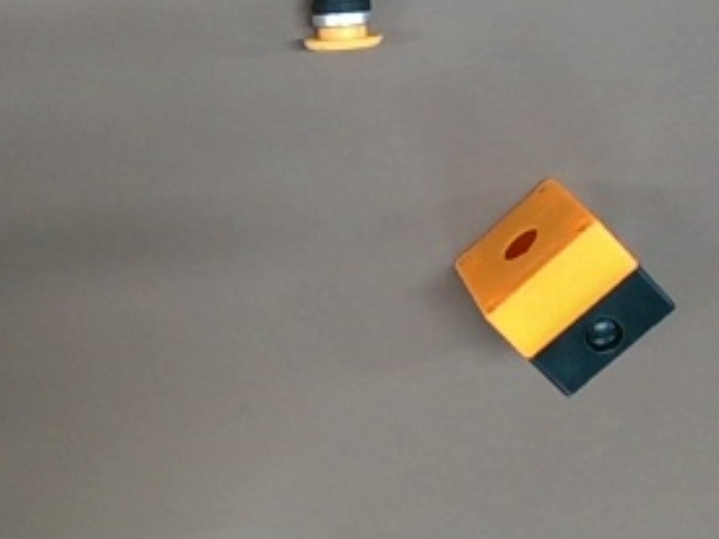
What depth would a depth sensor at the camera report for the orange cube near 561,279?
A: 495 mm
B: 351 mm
A
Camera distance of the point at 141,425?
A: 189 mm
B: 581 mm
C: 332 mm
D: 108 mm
B
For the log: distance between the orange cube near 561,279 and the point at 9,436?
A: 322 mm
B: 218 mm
A
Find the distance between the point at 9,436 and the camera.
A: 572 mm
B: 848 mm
A
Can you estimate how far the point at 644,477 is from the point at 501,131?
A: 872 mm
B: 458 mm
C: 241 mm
C
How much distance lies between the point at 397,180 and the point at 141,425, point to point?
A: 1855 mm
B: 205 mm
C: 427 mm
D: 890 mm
B
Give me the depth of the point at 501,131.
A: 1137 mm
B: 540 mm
B
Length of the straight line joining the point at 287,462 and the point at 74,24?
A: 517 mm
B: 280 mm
B
